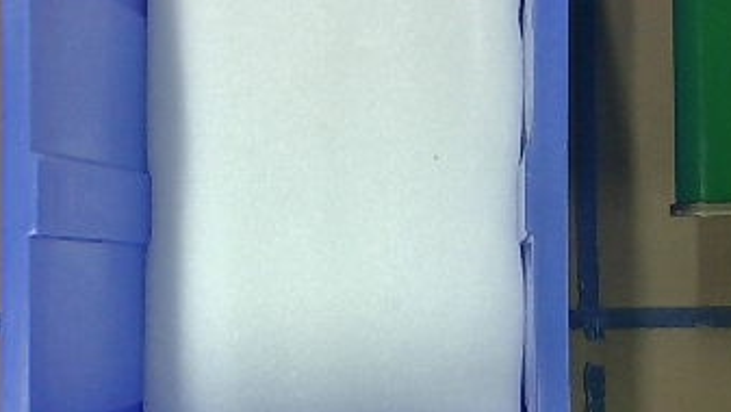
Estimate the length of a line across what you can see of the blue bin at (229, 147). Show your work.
Real size ≈ 19.8 cm
Edges: (5, 147), (567, 147)
Apparent size = 567 - 5 = 562 px
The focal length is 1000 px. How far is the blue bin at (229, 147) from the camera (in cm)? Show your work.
Depth = focal length × real size / apparent size = 1000 × 19.8 / 562 = 35.2 cm
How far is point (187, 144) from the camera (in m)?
0.455
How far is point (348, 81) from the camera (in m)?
0.451
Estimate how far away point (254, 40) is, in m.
0.454
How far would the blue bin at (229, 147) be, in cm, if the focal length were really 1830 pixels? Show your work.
Depth = focal length × real size / apparent size = 1830 × 19.8 / 562 = 64.5 cm
